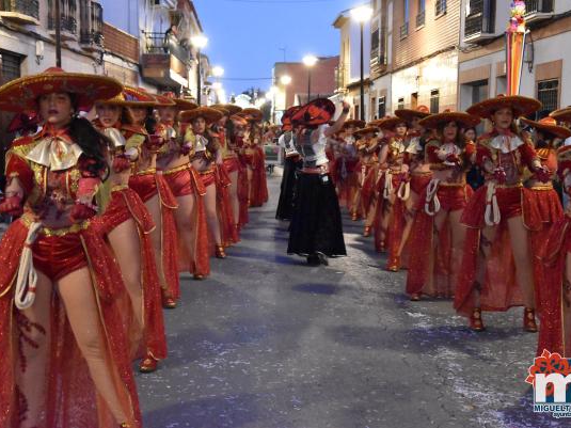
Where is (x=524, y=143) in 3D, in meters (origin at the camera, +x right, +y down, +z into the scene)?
(2.06, -0.61, 6.09)

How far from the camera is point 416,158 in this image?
868cm

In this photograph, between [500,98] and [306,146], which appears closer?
[500,98]

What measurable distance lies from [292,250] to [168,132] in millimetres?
2895

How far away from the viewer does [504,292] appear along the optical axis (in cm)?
652

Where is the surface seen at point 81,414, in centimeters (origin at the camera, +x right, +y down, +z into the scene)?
(-109, 107, 377)

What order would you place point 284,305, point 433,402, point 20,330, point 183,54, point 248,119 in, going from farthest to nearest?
point 183,54, point 248,119, point 284,305, point 433,402, point 20,330

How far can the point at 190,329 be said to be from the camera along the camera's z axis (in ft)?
20.8

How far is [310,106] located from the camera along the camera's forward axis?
9.24 m

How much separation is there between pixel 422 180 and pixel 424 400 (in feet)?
14.5

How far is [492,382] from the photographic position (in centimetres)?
497

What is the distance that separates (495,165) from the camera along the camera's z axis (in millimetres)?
6177

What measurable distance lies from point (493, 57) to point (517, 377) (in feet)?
45.5

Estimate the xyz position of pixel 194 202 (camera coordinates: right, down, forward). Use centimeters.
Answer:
(-106, -14, 827)

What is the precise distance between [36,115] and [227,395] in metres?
2.16

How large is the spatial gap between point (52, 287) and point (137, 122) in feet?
9.06

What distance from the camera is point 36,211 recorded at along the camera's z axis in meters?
3.50

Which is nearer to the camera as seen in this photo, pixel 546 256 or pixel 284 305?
pixel 546 256

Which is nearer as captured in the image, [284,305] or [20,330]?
[20,330]

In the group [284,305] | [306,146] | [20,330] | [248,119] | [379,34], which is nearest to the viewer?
[20,330]

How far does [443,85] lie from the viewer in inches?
853

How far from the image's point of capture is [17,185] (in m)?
3.42

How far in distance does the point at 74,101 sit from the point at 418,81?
22.2 metres
